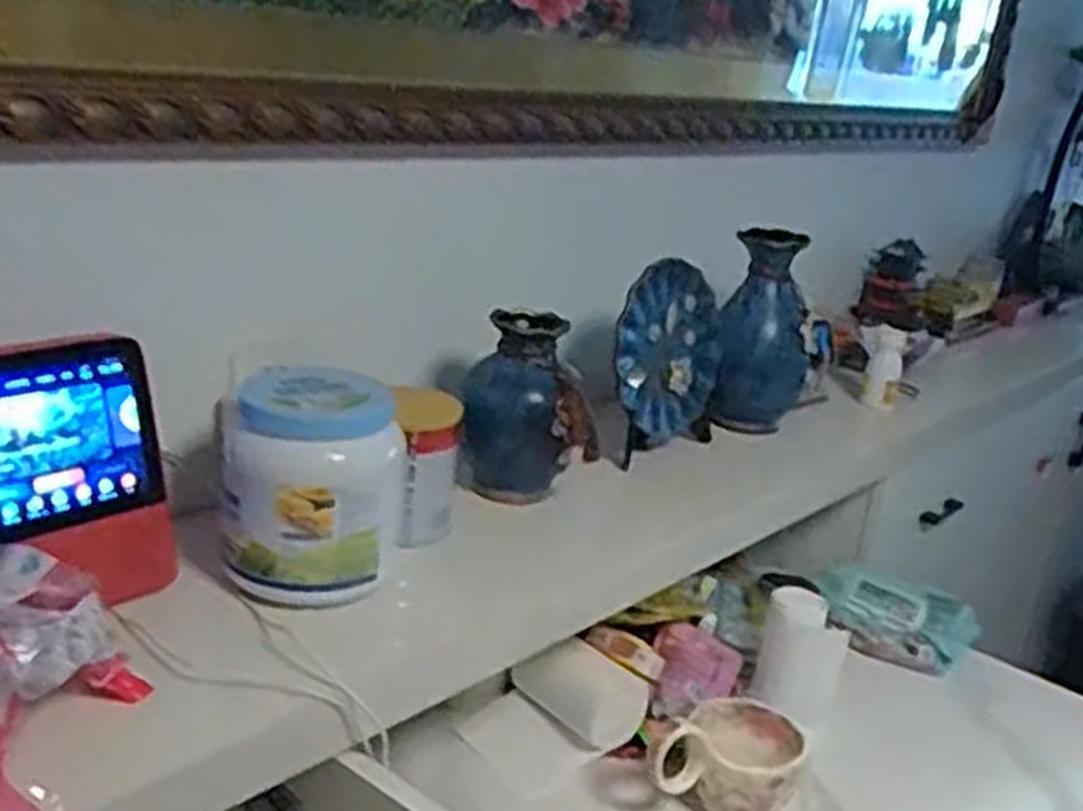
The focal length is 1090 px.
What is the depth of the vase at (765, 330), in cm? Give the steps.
Edge pixels: (779, 228), (753, 434)
Real size ≈ 25.5 cm
Apparent size = √((779 − 753)² + (434 − 228)²) = 208 px
Depth = focal length × real size / apparent size = 1090 × 25.5 / 208 = 133.6 cm
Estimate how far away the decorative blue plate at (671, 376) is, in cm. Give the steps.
Edge pixels: (662, 257), (668, 442)
Real size ≈ 21.1 cm
Apparent size = √((668 − 662)² + (442 − 257)²) = 185 px
Depth = focal length × real size / apparent size = 1090 × 21.1 / 185 = 124.3 cm
